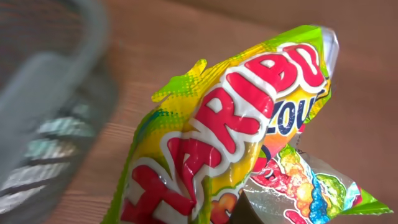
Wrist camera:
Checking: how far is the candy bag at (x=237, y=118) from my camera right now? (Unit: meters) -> 0.075 meters
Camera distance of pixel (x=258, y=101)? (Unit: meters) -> 0.079 meters
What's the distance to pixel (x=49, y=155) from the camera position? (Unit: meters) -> 0.429 meters
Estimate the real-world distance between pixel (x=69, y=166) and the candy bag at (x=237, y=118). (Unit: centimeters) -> 48.8 centimeters
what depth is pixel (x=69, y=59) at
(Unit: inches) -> 18.7 inches
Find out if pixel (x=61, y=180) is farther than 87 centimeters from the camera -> no
